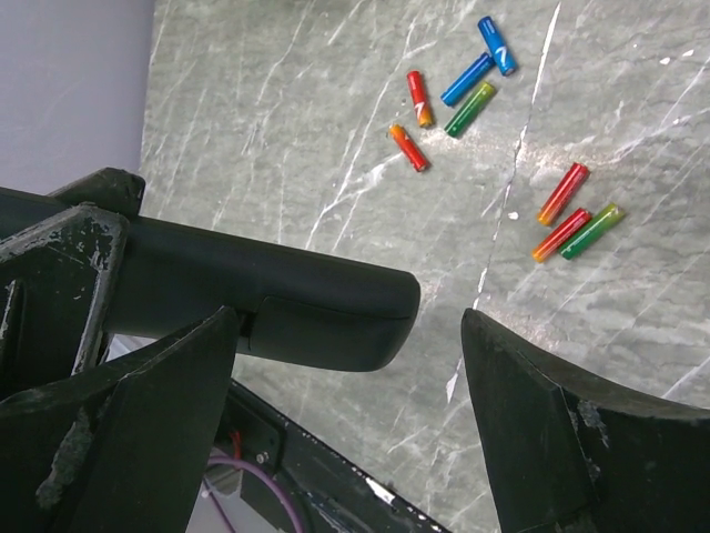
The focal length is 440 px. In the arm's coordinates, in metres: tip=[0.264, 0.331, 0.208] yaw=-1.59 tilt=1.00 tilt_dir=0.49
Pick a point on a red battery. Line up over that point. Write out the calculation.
Red battery: at (425, 119)
Where the gripper would land: (368, 313)
Gap right in the image ≈ -0.074 m, ignoring height (the point only appears right of the landing spot because of the viewpoint)
Gap up in the image ≈ 0.120 m
Image right, in the arm's axes = (cos(yaw), sin(yaw)) = (cos(-1.59), sin(-1.59)) = (-0.019, -1.000)
Image up, in the arm's axes = (-sin(yaw), cos(yaw)) = (1.000, -0.019)
Move = gap right × image right + gap up × image up = -0.074 × (-0.019, -1.000) + 0.120 × (1.000, -0.019) = (0.121, 0.072) m
Goal = tip + move = (0.264, 0.331) + (0.121, 0.072) = (0.385, 0.403) m
Length of the move = √(0.121² + 0.072²) = 0.141 m
Lined up to begin with (within 0.02 m)? 0.141 ≥ 0.02, so no
